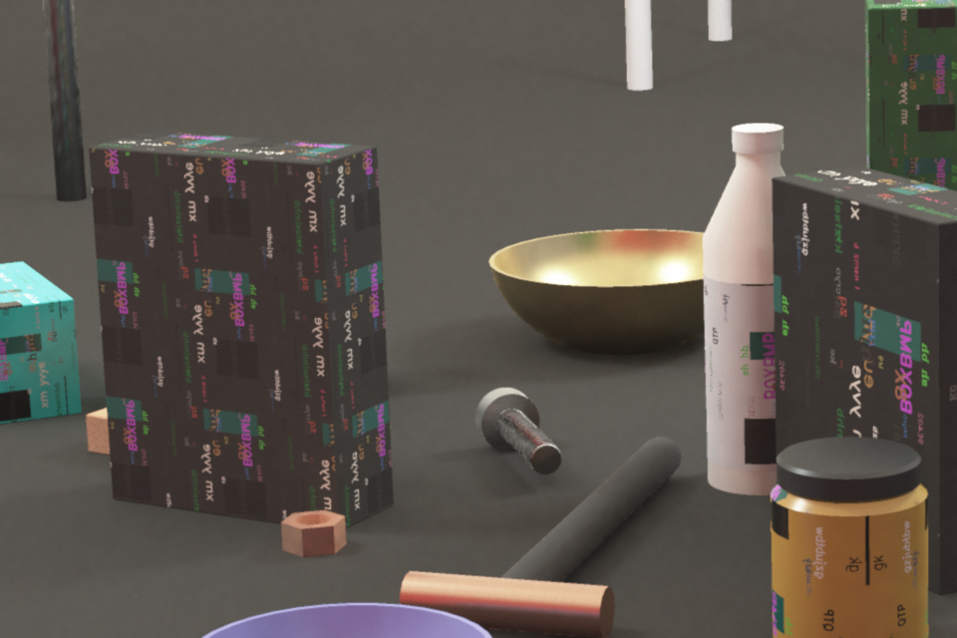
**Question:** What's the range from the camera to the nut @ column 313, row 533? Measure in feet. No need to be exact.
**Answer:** 6 ft

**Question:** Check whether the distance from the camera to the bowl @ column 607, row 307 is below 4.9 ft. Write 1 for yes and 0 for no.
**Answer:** 0

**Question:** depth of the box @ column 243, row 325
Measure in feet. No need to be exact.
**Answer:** 6 ft

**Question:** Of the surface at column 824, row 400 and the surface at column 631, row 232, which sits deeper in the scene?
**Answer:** The surface at column 631, row 232

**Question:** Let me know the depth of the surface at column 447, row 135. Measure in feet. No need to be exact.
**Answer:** 10 ft

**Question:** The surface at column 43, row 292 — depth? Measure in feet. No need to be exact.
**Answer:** 7 ft

